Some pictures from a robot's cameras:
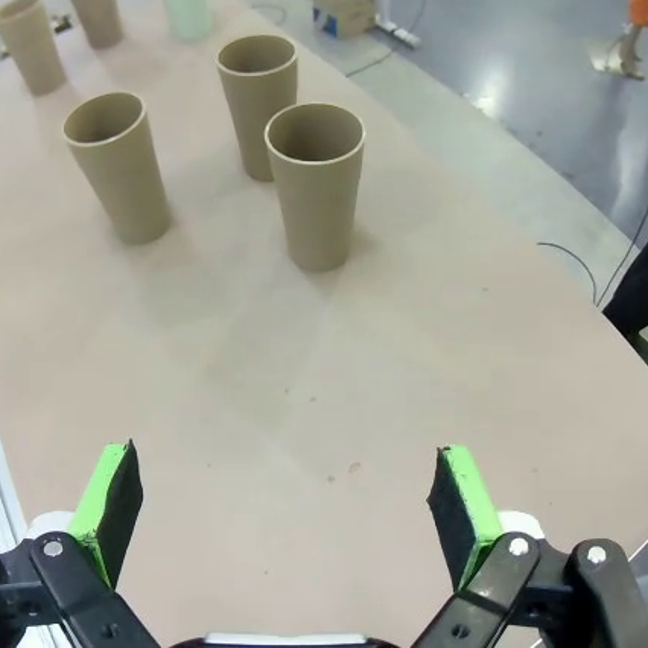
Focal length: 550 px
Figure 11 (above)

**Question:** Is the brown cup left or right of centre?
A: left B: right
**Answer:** A

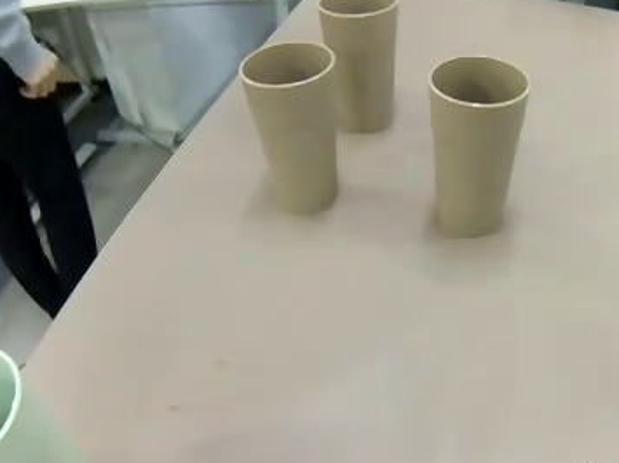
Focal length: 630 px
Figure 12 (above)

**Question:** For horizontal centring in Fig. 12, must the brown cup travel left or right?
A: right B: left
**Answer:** B

